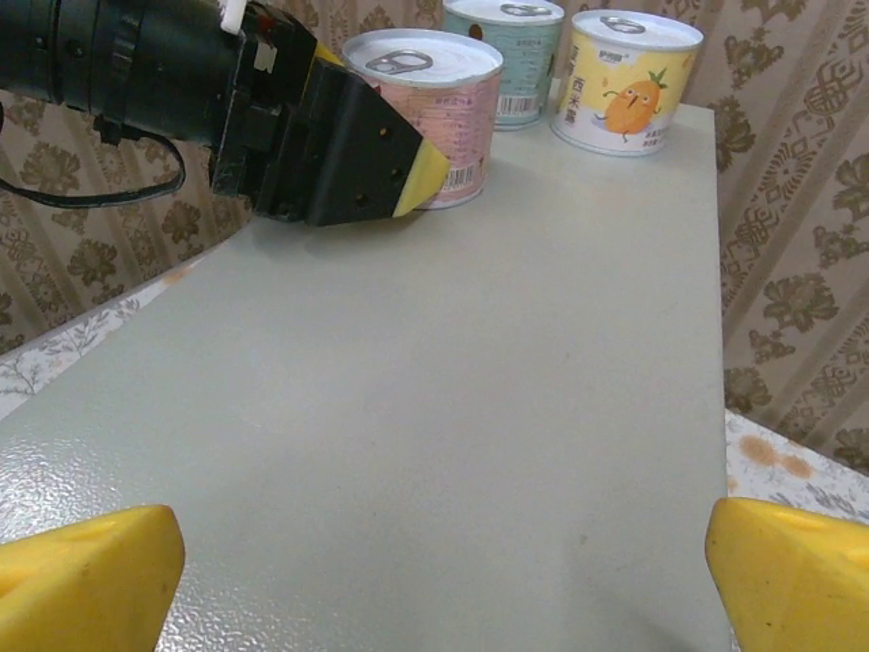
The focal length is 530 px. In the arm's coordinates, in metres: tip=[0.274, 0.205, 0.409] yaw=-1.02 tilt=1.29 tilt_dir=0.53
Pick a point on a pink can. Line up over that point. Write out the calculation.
Pink can: pixel (413, 103)
Where the gripper would land: (431, 625)
Offset right in the picture ≈ -0.010 m
Offset up in the picture ≈ 0.188 m
Picture right, in the arm's axes = (cos(yaw), sin(yaw)) = (cos(-1.02), sin(-1.02)) = (0.523, -0.852)
Picture up, in the arm's axes = (-sin(yaw), cos(yaw)) = (0.852, 0.523)
Move = offset right × picture right + offset up × picture up = -0.010 × (0.523, -0.852) + 0.188 × (0.852, 0.523) = (0.155, 0.107) m
New position = tip + move = (0.274, 0.205) + (0.155, 0.107) = (0.429, 0.312) m
Distance to move = √(0.155² + 0.107²) = 0.188 m
Lined up before moving (within 0.02 m)? 0.188 ≥ 0.02, so no
